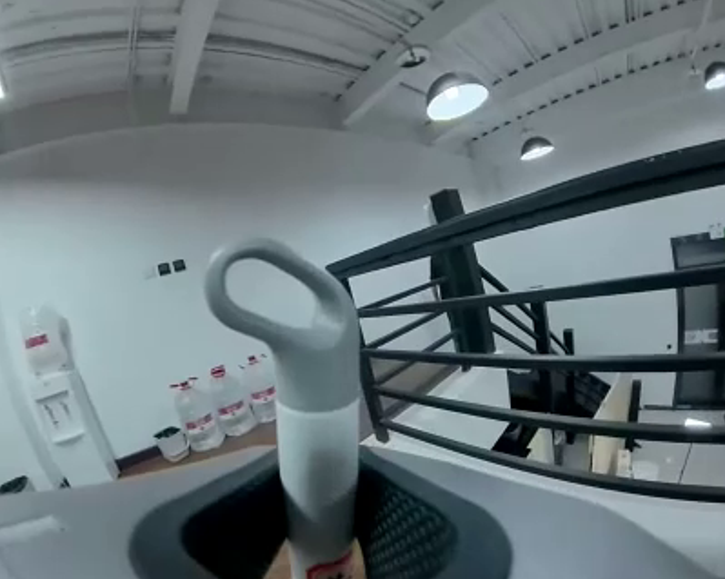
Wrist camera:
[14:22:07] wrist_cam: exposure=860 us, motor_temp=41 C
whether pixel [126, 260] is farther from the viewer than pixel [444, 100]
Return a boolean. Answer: false
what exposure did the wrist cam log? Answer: 860 us
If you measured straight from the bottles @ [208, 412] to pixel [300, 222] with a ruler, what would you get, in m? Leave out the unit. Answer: 1.93
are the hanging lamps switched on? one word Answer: Yes
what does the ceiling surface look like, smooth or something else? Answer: It's ribbed, with long parallel ridges running between the beams.
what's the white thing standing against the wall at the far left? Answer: a water dispenser
